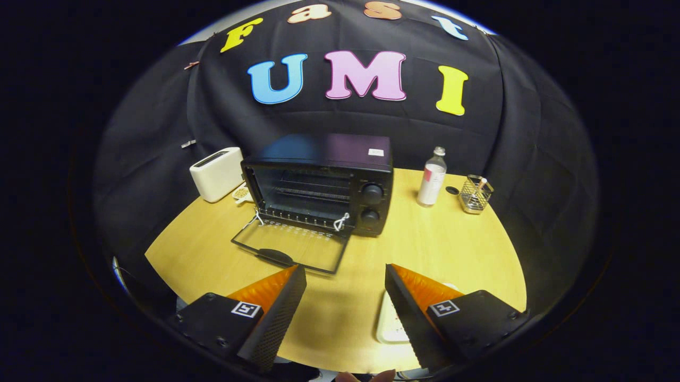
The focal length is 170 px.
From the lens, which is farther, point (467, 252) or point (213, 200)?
point (213, 200)

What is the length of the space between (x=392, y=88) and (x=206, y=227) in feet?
3.18

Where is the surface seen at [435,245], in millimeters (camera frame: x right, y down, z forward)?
(213, 130, 358)

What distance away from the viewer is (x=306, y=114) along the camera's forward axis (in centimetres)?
73.6

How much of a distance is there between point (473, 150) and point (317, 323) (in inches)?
42.09

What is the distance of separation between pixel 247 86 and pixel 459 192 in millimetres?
1165

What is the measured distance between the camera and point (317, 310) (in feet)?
0.83

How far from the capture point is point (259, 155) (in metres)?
0.38

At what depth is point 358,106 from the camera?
692 millimetres

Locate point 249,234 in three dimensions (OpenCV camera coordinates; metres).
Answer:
(-0.260, 0.114, 0.416)

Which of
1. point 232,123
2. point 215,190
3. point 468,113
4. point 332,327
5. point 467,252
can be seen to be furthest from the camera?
point 232,123

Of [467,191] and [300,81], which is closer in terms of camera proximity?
[467,191]

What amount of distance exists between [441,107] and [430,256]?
0.76 metres

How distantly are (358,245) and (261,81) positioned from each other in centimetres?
96.4

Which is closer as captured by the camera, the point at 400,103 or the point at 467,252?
the point at 467,252

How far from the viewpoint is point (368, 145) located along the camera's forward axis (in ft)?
1.31

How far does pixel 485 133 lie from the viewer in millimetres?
656

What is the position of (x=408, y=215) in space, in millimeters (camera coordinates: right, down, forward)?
(178, 57, 465)

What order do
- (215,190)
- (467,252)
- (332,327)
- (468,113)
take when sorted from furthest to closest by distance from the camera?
1. (468,113)
2. (215,190)
3. (467,252)
4. (332,327)

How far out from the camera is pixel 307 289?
0.30 m

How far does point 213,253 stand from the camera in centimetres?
34.7

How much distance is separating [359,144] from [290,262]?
345 millimetres

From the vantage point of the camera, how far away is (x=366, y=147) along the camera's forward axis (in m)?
0.39
